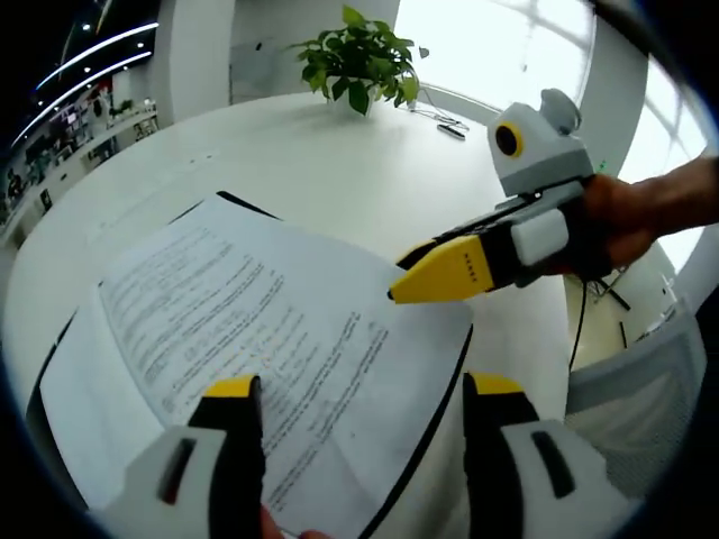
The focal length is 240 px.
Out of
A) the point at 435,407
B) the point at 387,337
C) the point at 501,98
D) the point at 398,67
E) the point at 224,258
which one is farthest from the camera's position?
the point at 501,98

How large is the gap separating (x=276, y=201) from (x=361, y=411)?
0.230m

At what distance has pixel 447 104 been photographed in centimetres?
164.7

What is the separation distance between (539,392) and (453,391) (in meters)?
0.092

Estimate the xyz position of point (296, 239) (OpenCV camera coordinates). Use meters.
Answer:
(-0.059, -0.027, 0.203)

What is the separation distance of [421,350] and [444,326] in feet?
0.095

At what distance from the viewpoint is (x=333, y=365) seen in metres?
0.134

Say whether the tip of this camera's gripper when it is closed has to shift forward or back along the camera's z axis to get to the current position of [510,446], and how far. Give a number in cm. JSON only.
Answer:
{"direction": "back", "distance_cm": 6.8}

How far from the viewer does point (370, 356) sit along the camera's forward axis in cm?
14.0

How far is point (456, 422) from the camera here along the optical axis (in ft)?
0.410

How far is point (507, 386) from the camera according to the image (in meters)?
0.082

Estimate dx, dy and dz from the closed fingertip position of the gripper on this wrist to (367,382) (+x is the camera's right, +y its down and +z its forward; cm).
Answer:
(0.0, 0.8, 1.3)

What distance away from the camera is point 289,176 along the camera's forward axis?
0.295m

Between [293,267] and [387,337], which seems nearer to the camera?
[387,337]

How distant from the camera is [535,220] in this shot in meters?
0.091

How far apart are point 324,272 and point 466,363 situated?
0.131m

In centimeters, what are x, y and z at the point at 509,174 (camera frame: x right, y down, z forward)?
(11.4, -7.4, 14.7)

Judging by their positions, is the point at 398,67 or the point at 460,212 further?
the point at 398,67

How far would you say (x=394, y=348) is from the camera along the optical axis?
146mm

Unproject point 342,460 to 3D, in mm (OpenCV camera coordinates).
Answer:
(-11, 102, 96)

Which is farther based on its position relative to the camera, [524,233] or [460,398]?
[460,398]

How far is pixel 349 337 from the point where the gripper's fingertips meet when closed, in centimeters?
3.8

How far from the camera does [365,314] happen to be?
0.525 feet

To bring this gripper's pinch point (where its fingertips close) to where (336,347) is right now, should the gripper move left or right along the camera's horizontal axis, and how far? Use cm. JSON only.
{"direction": "left", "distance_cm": 2.0}

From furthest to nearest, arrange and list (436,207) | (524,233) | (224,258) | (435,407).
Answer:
(436,207) → (224,258) → (435,407) → (524,233)

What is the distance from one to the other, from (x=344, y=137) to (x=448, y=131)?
44.6 cm
